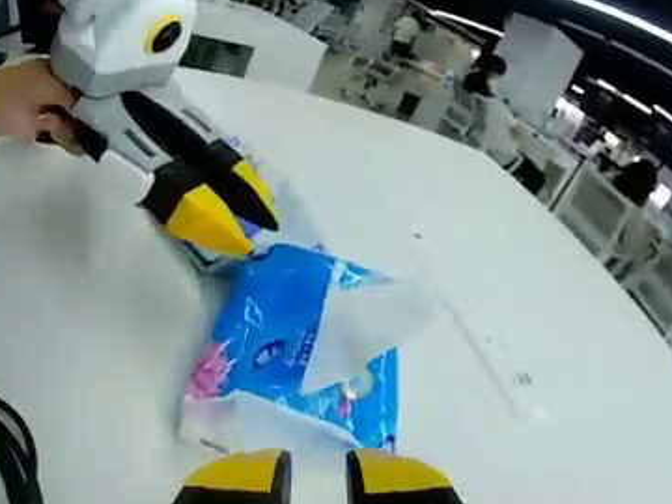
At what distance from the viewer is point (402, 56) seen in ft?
15.98

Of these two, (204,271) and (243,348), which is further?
(204,271)

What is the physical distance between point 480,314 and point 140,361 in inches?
12.20

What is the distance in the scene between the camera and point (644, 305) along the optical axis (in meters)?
2.06

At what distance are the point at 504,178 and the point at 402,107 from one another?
4.16 metres

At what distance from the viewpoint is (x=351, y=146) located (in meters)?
0.62

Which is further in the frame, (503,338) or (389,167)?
(389,167)

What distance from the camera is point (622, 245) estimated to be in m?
2.21

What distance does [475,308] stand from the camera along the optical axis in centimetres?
37.9

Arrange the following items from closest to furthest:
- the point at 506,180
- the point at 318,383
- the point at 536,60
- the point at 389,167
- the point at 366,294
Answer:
1. the point at 318,383
2. the point at 366,294
3. the point at 389,167
4. the point at 506,180
5. the point at 536,60

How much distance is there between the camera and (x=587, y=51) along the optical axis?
14.120ft

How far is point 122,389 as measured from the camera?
0.18 meters

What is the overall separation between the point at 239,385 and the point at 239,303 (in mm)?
57

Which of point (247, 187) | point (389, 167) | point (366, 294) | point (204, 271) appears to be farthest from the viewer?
point (389, 167)

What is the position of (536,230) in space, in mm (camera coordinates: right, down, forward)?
(393, -46, 706)

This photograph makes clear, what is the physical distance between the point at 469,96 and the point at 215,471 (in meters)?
3.59

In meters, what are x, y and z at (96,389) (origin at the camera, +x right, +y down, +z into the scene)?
(-0.125, 0.070, 0.170)

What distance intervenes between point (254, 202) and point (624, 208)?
2.62 meters

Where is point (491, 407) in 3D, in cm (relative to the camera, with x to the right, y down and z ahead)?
(12.3, 11.9, 27.5)

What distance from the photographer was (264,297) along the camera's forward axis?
0.686ft

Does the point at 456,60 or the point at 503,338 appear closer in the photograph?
the point at 503,338

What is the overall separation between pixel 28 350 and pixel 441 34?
5.70 m

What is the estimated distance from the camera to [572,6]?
3.72m
